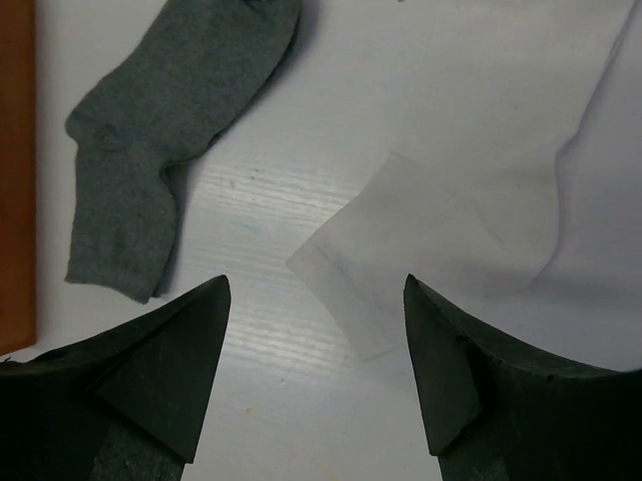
- How far does the camera sit from the surface at (497, 136)?
- 207 millimeters
- Estimate, in the real 3D scene, the distance from the surface at (148, 24) to the surface at (260, 102).
- 98 millimeters
- Guess how far the surface at (32, 176) is from the lens.
- 290 millimeters
